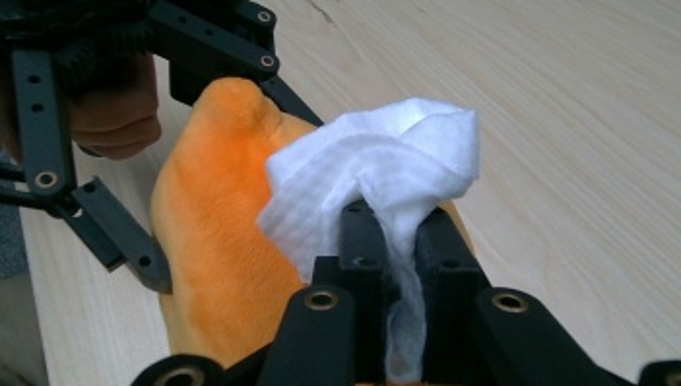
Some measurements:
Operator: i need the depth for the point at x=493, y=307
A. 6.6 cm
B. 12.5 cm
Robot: A
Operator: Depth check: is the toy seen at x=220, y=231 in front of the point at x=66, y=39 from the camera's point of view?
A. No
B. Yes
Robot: B
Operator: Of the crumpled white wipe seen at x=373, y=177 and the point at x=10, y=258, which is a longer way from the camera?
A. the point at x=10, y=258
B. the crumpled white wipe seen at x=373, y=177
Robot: A
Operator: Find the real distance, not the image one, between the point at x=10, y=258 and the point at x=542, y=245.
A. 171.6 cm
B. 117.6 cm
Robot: B
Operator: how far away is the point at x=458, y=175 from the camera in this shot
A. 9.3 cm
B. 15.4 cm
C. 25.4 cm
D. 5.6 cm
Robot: A
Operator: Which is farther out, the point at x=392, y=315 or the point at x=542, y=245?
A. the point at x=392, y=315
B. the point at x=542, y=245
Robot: B
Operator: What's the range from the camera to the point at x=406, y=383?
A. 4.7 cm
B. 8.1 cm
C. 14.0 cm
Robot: B
